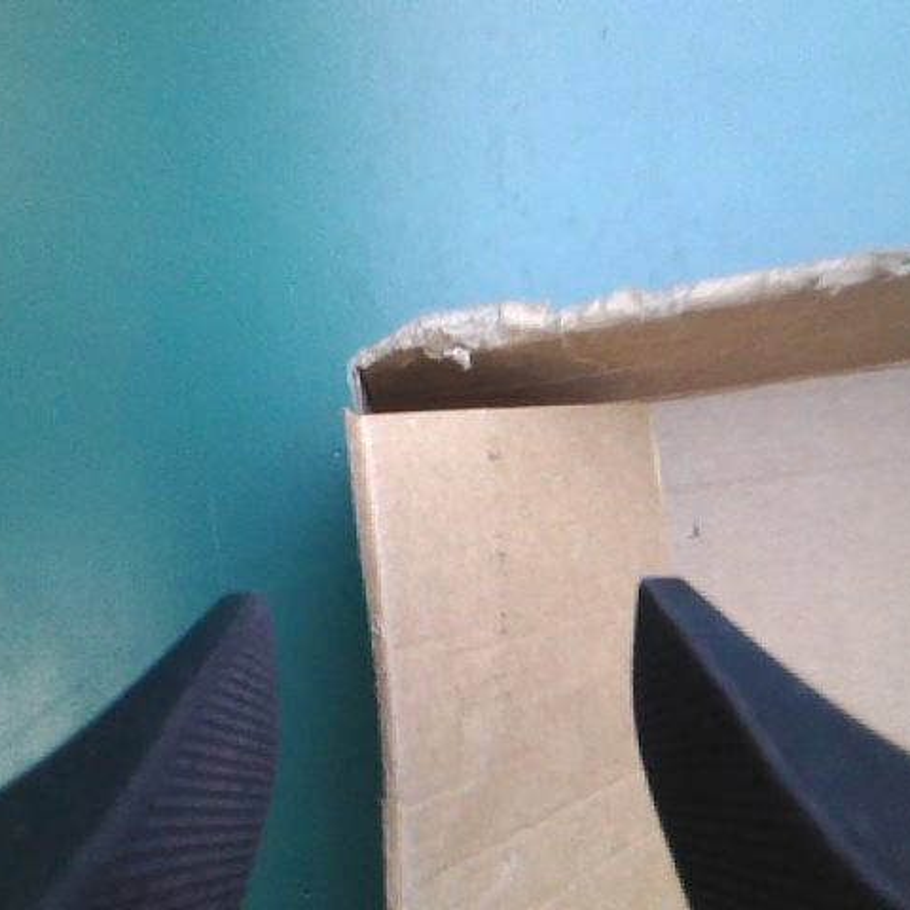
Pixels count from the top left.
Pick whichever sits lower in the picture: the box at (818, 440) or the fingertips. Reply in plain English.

The fingertips are lower in the picture.

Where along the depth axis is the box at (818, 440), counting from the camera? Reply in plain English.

0.293 m or so.

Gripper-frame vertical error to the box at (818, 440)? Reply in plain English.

It's 0.041 m down.

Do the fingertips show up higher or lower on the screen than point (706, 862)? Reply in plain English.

In the image, the fingertips appear higher than point (706, 862).

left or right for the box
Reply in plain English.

Right, judging by the image.

